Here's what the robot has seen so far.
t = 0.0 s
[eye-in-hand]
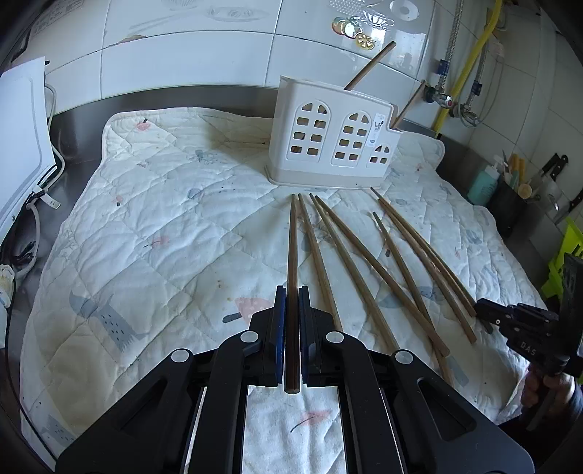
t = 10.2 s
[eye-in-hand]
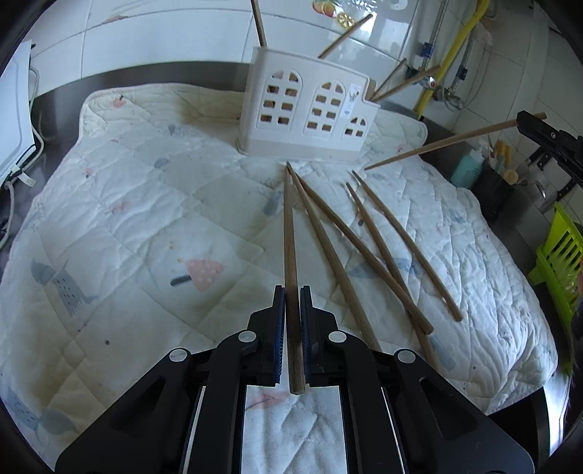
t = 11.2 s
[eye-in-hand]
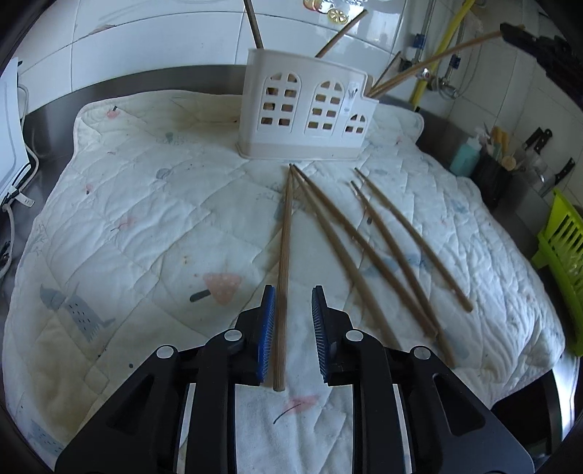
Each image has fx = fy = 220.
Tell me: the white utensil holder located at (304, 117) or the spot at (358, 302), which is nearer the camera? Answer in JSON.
{"estimate": "spot at (358, 302)"}
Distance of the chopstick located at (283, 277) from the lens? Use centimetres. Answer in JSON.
{"estimate_cm": 16.0}
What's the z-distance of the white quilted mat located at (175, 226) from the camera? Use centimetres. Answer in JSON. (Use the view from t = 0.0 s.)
{"estimate_cm": 20.6}
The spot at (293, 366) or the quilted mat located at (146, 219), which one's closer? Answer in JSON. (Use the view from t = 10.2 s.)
{"estimate": "spot at (293, 366)"}
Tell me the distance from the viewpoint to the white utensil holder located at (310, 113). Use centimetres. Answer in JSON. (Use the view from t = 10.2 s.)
{"estimate_cm": 25.6}
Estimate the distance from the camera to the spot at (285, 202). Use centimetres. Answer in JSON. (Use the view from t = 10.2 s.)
{"estimate_cm": 21.4}
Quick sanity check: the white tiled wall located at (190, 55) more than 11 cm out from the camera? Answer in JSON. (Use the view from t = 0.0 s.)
{"estimate": true}
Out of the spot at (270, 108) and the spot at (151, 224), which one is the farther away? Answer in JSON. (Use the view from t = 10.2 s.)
{"estimate": "spot at (270, 108)"}
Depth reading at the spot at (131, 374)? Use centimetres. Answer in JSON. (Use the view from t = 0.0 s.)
{"estimate_cm": 9.8}
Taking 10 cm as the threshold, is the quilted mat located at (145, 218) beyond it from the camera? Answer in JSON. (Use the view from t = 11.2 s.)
{"estimate": true}
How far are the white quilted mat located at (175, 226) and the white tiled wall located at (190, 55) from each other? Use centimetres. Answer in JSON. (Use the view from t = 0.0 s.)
{"estimate_cm": 31.2}
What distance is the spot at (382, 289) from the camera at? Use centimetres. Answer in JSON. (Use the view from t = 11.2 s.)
{"estimate_cm": 16.8}
